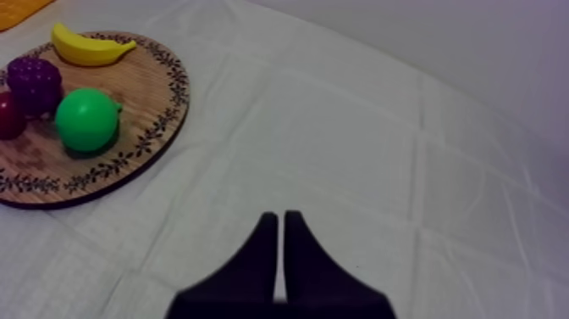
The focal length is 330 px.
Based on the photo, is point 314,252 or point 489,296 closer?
point 314,252

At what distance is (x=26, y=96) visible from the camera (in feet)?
0.882

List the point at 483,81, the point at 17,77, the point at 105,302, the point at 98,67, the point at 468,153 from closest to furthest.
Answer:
the point at 105,302 → the point at 17,77 → the point at 98,67 → the point at 468,153 → the point at 483,81

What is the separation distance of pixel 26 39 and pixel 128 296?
1.611ft

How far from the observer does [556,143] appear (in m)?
0.586

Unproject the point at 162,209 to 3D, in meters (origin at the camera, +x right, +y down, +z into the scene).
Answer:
(-0.120, 0.045, 0.283)

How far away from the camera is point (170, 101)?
36.6cm

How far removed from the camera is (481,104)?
58.0cm

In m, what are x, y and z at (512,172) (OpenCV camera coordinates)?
(0.365, 0.020, 0.462)

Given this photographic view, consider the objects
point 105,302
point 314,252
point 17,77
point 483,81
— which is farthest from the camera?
point 483,81

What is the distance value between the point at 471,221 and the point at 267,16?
0.488 meters

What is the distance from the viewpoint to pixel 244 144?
36.1cm

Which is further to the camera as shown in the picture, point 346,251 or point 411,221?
point 411,221

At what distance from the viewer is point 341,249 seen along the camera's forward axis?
0.988ft

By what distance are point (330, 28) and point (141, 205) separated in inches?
19.03

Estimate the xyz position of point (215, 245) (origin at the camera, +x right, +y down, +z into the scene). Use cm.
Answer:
(-6.8, 7.3, 27.3)

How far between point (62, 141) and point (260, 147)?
0.723 feet

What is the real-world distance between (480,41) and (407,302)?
0.513 metres

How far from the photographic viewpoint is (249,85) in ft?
1.421

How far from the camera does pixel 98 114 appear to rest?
0.274m

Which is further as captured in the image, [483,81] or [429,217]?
[483,81]

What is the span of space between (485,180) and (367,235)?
0.242 metres

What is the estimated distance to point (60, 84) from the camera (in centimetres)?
30.7
